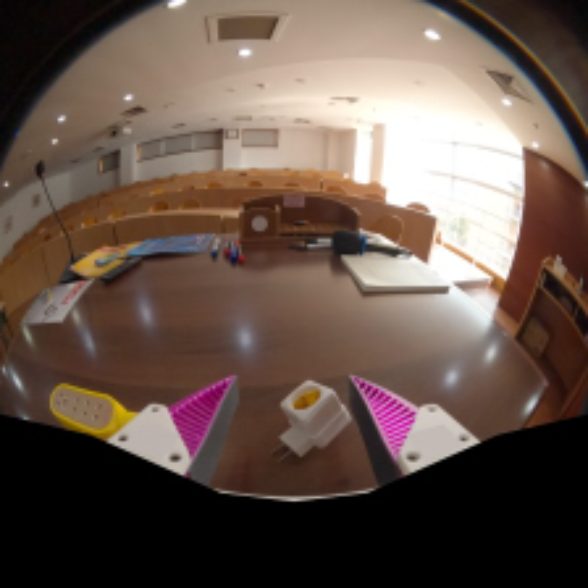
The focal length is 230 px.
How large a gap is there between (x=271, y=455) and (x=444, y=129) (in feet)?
17.485

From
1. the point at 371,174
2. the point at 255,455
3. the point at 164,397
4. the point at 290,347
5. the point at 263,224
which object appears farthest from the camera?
the point at 371,174

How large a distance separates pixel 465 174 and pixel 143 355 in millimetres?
5126

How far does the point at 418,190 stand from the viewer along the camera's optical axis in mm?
4460

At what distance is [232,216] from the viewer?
1.846 m

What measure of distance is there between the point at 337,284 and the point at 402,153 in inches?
233.61

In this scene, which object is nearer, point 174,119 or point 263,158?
point 174,119

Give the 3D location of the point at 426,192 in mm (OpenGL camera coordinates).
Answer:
(3041, 2302, -4269)

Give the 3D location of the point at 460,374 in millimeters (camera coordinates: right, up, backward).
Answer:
(249, -121, -259)

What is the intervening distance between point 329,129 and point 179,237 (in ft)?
23.632

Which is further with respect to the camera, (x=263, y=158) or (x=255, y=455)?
(x=263, y=158)

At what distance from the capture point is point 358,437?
197 mm

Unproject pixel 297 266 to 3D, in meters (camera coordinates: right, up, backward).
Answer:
(0.009, 0.065, -0.563)

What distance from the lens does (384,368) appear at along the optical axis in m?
0.282

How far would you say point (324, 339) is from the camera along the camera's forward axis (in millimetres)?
334

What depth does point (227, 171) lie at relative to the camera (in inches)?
200.96

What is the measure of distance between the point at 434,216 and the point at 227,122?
18.461 ft

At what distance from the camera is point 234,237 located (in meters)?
0.774

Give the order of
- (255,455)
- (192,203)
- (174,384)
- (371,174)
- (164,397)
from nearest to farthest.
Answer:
(255,455)
(164,397)
(174,384)
(192,203)
(371,174)

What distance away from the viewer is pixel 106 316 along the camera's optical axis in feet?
1.105

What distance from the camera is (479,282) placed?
2.785m

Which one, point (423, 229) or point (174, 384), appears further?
point (423, 229)

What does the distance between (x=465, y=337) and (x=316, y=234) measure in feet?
1.781
